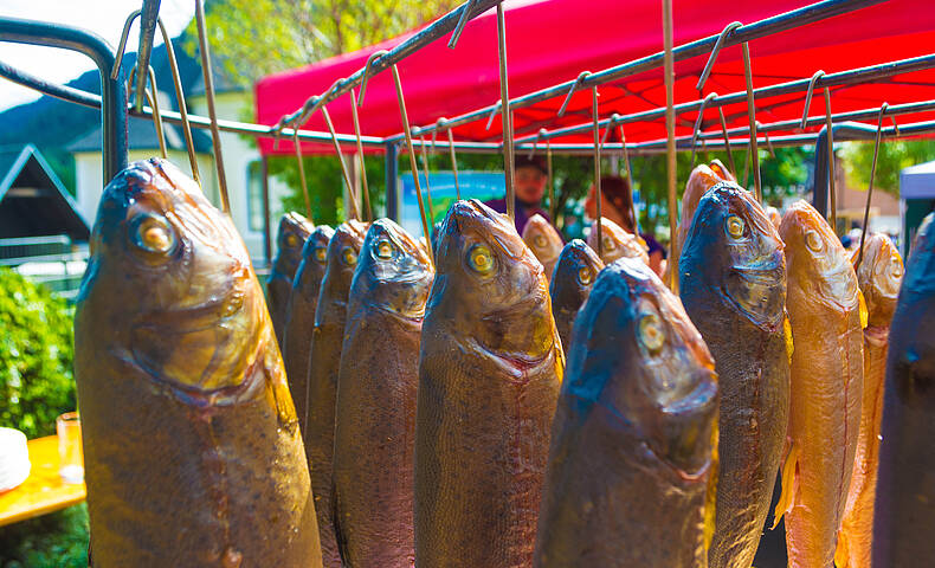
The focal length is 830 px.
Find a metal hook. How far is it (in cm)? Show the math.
Pixel: (871, 184)
Endpoints: (856, 269), (883, 103)
Span in the image = sqrt((883 - 856)^2 + (269 - 103)^2) = 168 px
True span: about 12.4 cm
Distance = focal length * true span / span in the image = 830 * 12.4 / 168 = 61.3 cm
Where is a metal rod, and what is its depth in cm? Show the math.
Pixel: (412, 162)
Endpoints: (393, 65), (433, 264)
Span in the image = sqrt((433 - 393)^2 + (264 - 65)^2) = 203 px
True span: about 12.3 cm
Distance = focal length * true span / span in the image = 830 * 12.3 / 203 = 50.3 cm
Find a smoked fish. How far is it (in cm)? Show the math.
Pixel: (304, 312)
Endpoints: (302, 426), (318, 225)
Span in the image = sqrt((318 - 302)^2 + (426 - 225)^2) = 202 px
True span: about 14.1 cm
Distance = focal length * true span / span in the image = 830 * 14.1 / 202 = 57.9 cm
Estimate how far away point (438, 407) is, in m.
0.412
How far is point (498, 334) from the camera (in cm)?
40.8
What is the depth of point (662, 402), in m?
0.311
